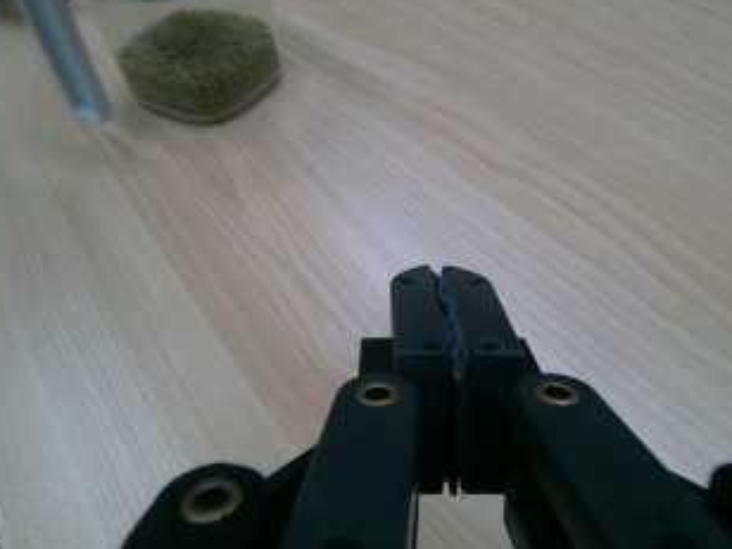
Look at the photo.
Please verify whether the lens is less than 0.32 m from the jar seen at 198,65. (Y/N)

Y.

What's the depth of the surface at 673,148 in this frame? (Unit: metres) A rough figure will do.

0.25 m.

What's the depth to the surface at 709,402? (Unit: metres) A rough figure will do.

0.17 m.

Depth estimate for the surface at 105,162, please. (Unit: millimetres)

261 mm.

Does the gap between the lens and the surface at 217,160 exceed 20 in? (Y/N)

N.

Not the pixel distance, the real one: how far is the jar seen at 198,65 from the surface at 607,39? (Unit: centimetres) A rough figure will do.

25 cm.

